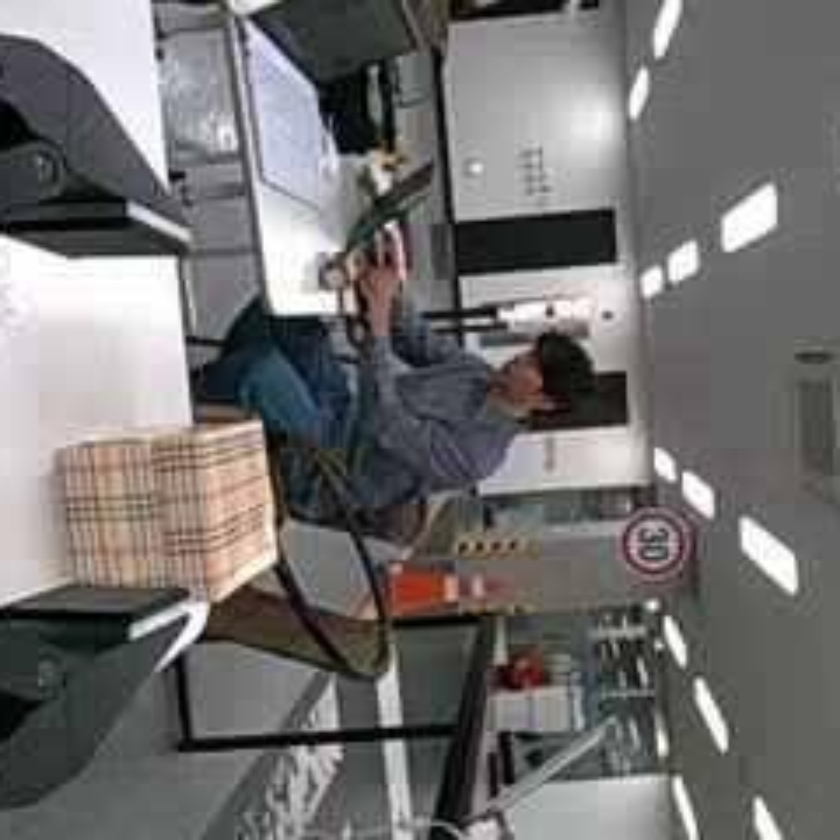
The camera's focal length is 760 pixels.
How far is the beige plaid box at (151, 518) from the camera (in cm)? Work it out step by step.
Actual size ≈ 12.7 cm
Edge pixels: (66, 528), (272, 505)
Apparent size = √((272 - 66)² + (528 - 505)²) = 207 px
Depth = focal length × actual size / apparent size = 760 × 12.7 / 207 = 46.6 cm
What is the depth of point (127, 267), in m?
0.556
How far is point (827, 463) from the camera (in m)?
4.216
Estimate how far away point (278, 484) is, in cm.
193.6
